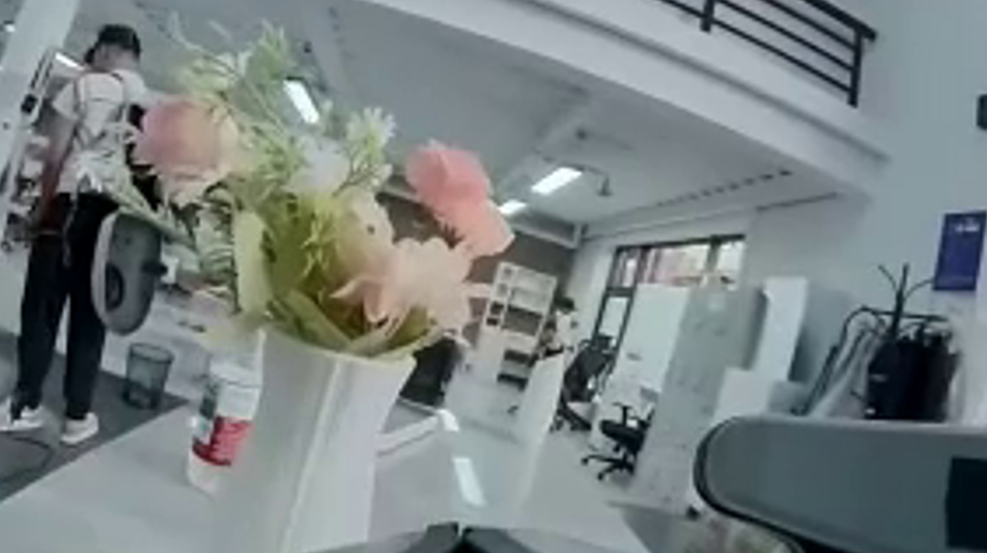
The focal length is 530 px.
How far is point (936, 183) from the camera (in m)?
2.567
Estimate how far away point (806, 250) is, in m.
3.663
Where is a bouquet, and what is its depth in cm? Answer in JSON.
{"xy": [278, 208], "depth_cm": 20.6}
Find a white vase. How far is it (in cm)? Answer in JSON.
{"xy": [299, 491], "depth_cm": 23.7}
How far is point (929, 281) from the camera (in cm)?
248.8
